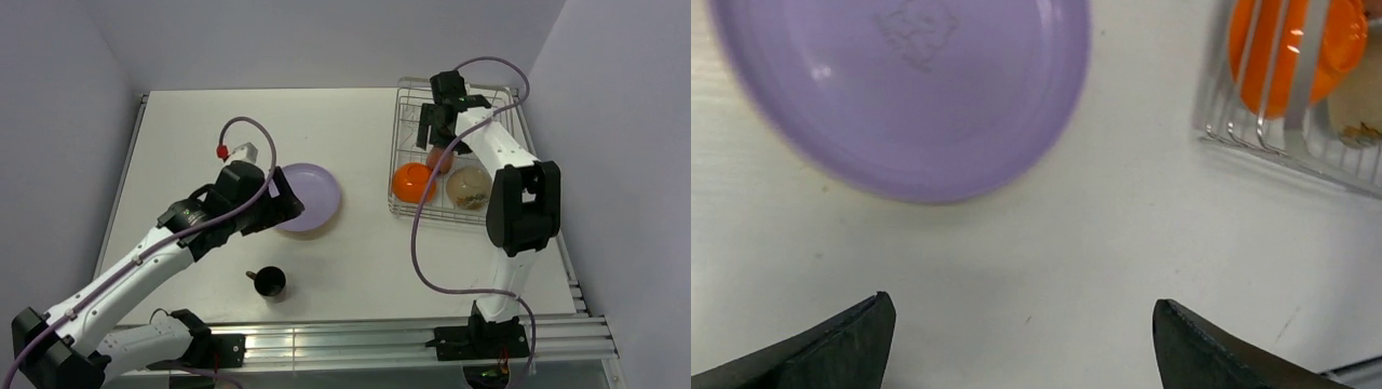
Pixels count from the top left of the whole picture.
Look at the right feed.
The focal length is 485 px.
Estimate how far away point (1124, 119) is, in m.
0.366
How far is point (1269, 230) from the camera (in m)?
0.472
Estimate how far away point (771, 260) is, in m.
0.267
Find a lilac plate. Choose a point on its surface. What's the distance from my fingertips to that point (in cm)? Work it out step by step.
Where the fingertips would meet: at (1021, 306), depth ≈ 14.9 cm
Lilac plate: at (900, 61), depth ≈ 27.1 cm
Forward = object depth − fingertip depth = 27.1 − 14.9 = 12.2 cm
Right of the fingertips ≈ -7.3 cm
Down from the fingertips ≈ -12.4 cm
Total distance = √(forward² + right² + down²) = √(12.2² + (-7.3)² + (-12.4)²) = 18.9 cm
